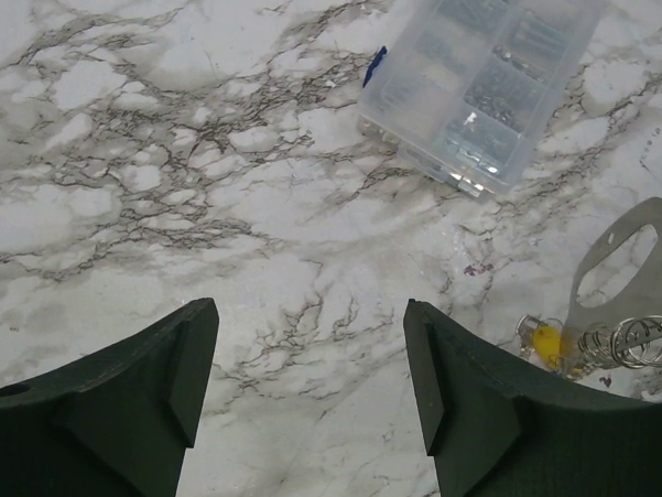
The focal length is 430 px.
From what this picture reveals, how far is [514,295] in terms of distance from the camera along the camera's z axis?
0.34m

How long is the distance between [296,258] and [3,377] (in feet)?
0.72

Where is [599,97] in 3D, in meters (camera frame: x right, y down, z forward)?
(0.245, -0.138, 0.393)

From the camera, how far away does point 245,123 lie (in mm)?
355

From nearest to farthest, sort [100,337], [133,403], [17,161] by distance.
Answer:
[133,403], [100,337], [17,161]

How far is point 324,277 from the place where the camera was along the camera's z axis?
1.086 feet

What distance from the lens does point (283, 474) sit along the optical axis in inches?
11.65

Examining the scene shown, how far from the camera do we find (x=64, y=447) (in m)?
0.06

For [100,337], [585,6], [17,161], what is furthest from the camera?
[585,6]

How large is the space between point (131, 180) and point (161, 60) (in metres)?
0.11

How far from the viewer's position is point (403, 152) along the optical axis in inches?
13.03

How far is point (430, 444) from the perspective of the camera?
0.12m

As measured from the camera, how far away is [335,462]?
0.30 metres

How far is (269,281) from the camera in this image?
0.33 meters

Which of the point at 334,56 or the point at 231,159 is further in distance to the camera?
the point at 334,56

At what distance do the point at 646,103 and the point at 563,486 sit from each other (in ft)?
1.50

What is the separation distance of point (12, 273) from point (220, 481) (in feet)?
0.70

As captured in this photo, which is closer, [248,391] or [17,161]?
[248,391]

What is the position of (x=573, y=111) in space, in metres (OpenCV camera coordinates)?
(0.217, -0.123, 0.387)

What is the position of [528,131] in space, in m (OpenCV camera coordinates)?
(0.150, -0.089, 0.328)

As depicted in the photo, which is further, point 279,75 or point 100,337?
point 279,75

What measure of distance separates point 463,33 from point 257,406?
1.168 ft

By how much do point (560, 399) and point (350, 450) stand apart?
0.876 feet
